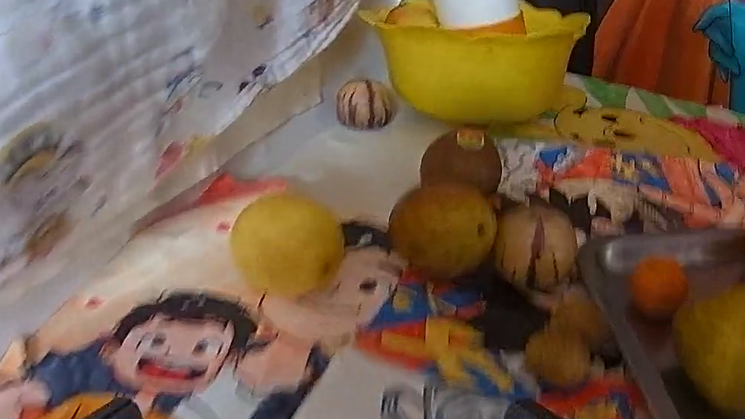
Input: Measure the width of the lemon at (286, 242) from the image.
Output: Something like 5.9 centimeters.
Input: Nearer to camera: the yellow bowl, or the lemon at (286, 242)?
Output: The closer one is the lemon.
